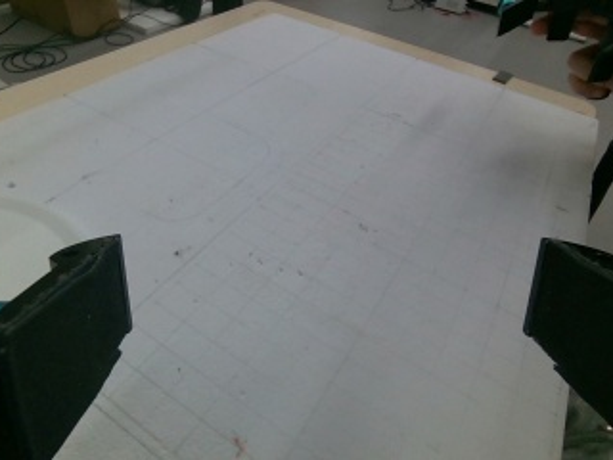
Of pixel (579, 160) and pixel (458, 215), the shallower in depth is pixel (458, 215).
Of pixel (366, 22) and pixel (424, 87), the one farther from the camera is pixel (366, 22).
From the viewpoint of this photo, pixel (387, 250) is 0.326 m away.
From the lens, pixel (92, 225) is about 0.299 m away.
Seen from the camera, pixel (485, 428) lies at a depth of 0.236 m.
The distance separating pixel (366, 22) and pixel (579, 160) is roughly 2.564 m.
